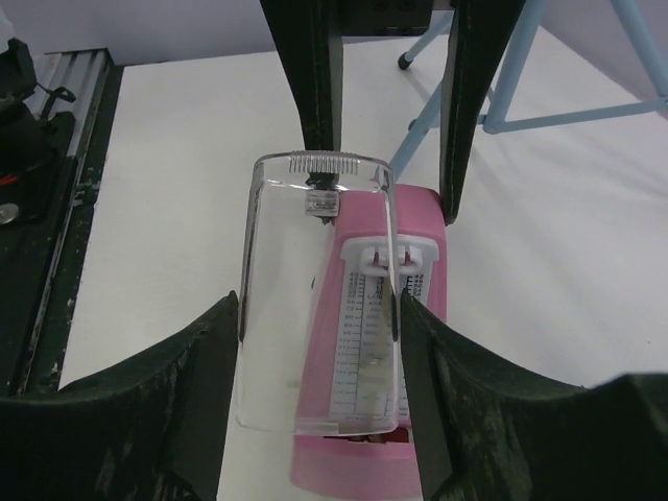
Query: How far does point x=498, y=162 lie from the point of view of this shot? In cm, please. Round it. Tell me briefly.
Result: The distance between the lens and point x=498, y=162 is 47 cm.
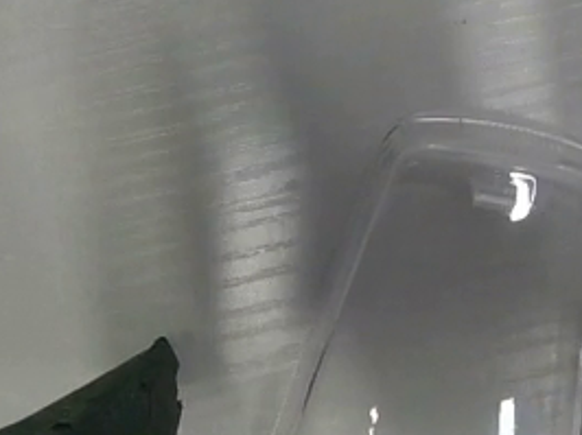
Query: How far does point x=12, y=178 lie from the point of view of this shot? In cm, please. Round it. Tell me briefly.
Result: The distance between the lens and point x=12, y=178 is 15 cm.
